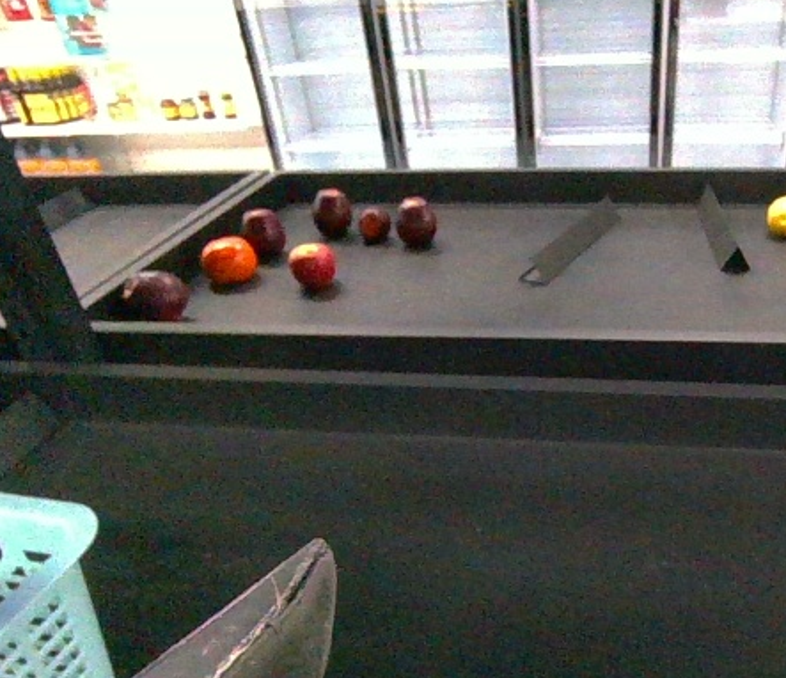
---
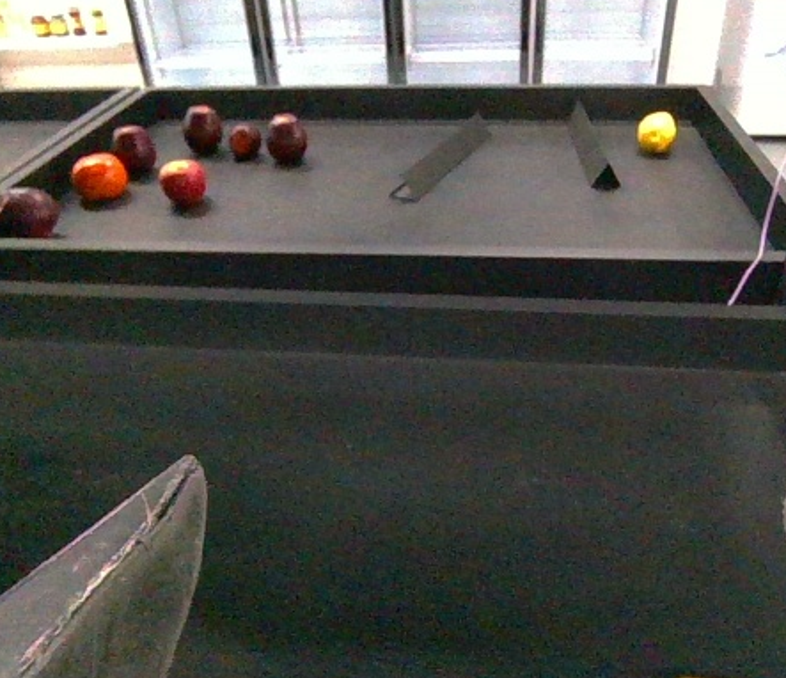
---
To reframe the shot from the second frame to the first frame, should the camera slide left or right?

Left

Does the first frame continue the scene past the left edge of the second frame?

Yes

